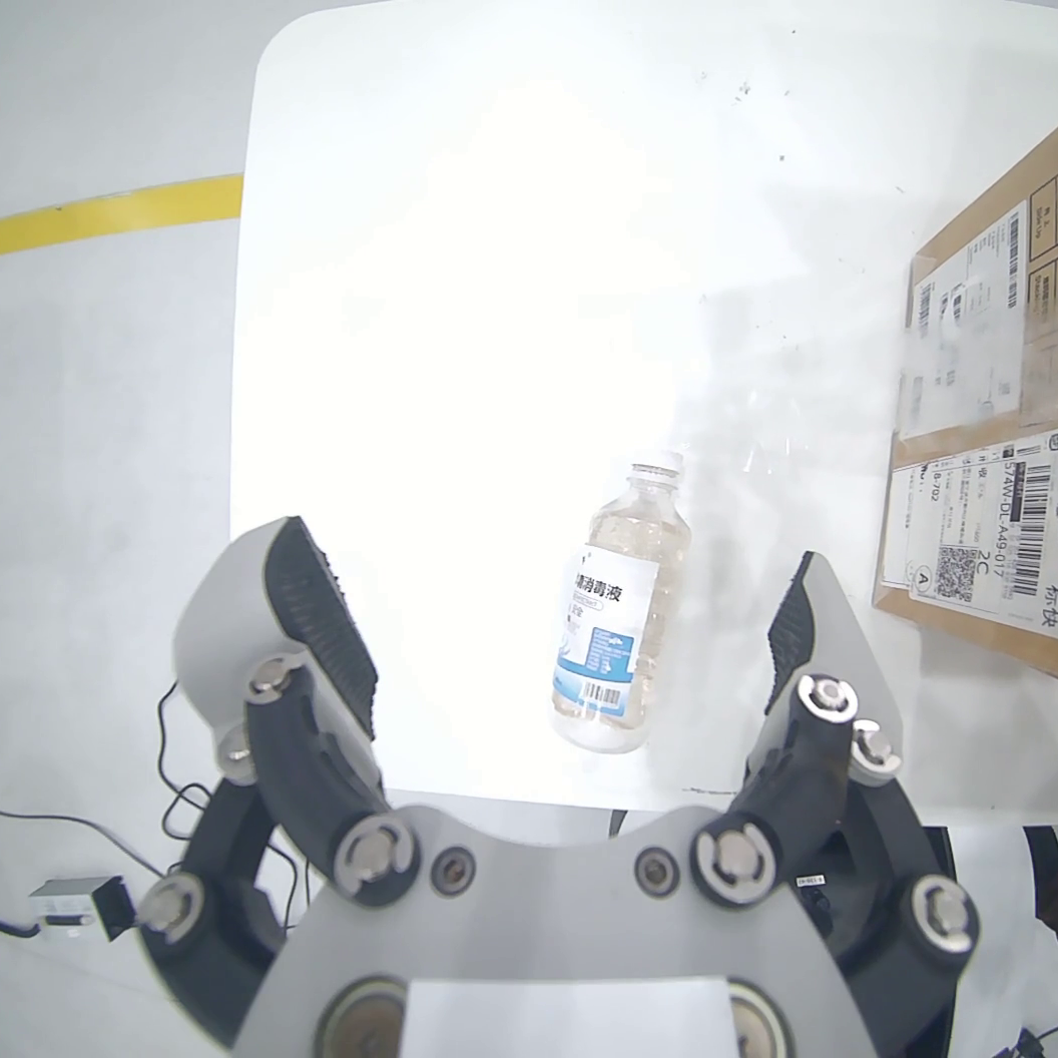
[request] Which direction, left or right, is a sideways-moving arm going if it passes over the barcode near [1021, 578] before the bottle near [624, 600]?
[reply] Left
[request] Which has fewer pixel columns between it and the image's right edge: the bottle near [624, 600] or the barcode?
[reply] The barcode
